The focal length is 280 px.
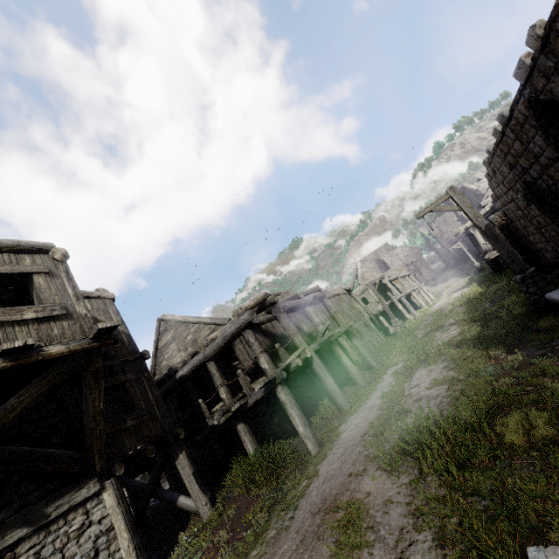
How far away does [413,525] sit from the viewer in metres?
3.69

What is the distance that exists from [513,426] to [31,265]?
10.1 metres

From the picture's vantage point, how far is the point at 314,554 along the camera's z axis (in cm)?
427

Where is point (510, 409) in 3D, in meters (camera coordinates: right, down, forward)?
(4.17, 2.34, 5.05)

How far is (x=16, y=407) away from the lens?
546 centimetres

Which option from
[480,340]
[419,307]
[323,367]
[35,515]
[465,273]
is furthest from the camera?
[465,273]

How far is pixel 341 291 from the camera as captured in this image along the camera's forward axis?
24500 mm

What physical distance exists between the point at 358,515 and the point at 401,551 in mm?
1172

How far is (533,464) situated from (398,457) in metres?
2.02

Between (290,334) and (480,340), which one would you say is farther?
(290,334)

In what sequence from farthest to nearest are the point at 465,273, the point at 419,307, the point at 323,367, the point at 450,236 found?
the point at 450,236
the point at 465,273
the point at 419,307
the point at 323,367

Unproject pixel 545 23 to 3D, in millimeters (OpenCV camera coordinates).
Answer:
(4988, -4808, 5242)

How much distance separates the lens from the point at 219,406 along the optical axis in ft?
40.6

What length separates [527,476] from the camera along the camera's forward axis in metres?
3.54

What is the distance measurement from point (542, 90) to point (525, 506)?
8020mm

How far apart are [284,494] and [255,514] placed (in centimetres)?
83

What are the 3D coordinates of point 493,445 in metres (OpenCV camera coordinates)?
(3.30, 2.56, 4.32)

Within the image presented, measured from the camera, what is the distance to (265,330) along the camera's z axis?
14.0m

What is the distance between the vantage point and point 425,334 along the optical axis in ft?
49.1

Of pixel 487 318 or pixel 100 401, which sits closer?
pixel 100 401

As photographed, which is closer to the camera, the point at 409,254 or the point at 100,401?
the point at 100,401

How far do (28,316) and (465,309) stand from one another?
680 inches

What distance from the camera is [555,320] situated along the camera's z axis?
7148mm
